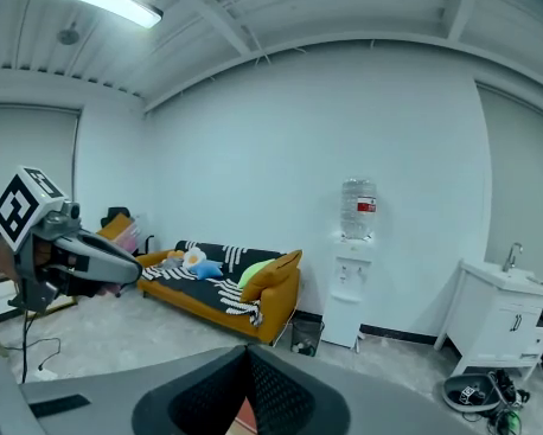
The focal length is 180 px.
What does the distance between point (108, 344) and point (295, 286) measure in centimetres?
171.9

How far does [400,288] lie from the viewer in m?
1.310

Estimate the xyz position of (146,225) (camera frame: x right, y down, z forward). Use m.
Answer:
(-1.723, 0.060, 2.135)

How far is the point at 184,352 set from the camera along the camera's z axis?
0.991 meters

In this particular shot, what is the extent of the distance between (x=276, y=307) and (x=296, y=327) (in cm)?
24.1

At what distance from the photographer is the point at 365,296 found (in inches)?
46.04

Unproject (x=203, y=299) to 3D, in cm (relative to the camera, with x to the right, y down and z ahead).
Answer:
(-53.4, 63.7, 123.9)

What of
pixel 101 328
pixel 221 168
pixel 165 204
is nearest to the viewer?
pixel 101 328

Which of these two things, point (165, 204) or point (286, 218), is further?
point (165, 204)

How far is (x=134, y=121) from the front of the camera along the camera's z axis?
2.292m

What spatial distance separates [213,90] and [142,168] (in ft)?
5.267

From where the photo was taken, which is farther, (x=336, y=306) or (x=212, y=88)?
(x=212, y=88)

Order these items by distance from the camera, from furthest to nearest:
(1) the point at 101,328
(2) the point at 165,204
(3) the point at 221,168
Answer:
(2) the point at 165,204 → (3) the point at 221,168 → (1) the point at 101,328

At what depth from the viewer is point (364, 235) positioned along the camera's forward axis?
1.292 metres

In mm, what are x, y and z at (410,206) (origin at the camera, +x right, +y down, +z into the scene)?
(1135, -125, 1312)

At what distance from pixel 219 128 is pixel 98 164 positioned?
5.773 ft

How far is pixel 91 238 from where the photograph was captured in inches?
6.96

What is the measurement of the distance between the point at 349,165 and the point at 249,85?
4.565ft

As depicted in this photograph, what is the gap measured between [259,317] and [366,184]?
1190 millimetres

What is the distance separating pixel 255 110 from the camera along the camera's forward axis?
1816 mm

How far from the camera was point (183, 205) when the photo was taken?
2.199 metres

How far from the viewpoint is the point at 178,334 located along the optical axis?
1177 millimetres

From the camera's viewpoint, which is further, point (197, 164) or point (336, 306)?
point (197, 164)
